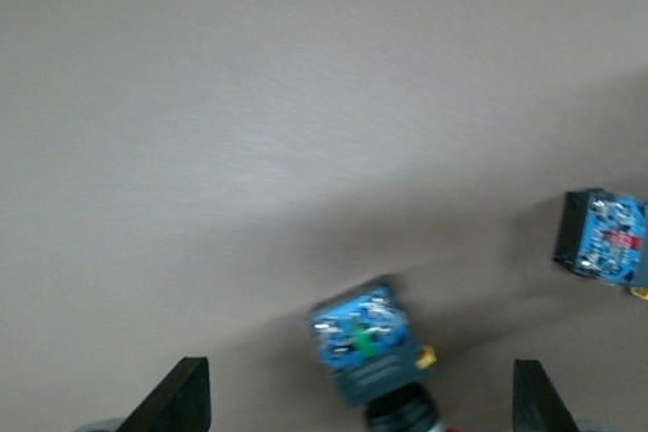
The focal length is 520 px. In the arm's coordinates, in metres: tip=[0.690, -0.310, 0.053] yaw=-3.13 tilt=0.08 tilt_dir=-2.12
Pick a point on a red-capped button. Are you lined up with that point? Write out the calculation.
Red-capped button: at (381, 379)
Going straight down, the gripper lands at: (364, 334)
Error right in the image ~ 0.006 m
Error up in the image ~ -0.016 m
Image right, in the arm's axes = (cos(yaw), sin(yaw)) = (cos(-3.13), sin(-3.13)) = (-1.000, -0.012)
Image up, in the arm's axes = (-sin(yaw), cos(yaw)) = (0.012, -1.000)
Move = error right * image right + error up * image up = 0.006 * (-1.000, -0.012) + (-0.016) * (0.012, -1.000) = (-0.006, 0.016) m
Goal = tip + move = (0.690, -0.310) + (-0.006, 0.016) = (0.684, -0.294) m
Length of the move = sqrt((-0.006)**2 + 0.016**2) = 0.017 m
Lined up (within 0.02 m)? 0.017 < 0.02, so yes
